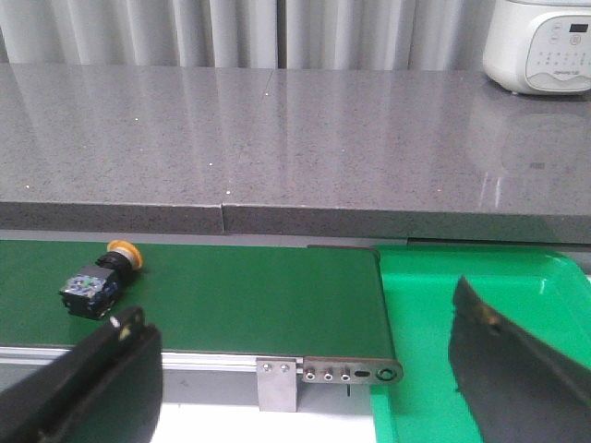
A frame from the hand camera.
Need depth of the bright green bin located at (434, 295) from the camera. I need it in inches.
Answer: 21.2 inches.
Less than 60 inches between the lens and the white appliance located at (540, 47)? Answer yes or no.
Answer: Yes.
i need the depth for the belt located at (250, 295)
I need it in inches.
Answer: 17.3 inches.
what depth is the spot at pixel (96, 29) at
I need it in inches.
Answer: 42.6 inches.
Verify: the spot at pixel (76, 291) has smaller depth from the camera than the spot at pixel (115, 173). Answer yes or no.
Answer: Yes.
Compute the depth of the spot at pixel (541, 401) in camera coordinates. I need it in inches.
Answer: 3.0 inches.
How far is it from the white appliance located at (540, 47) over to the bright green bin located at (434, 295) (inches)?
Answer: 21.5 inches.
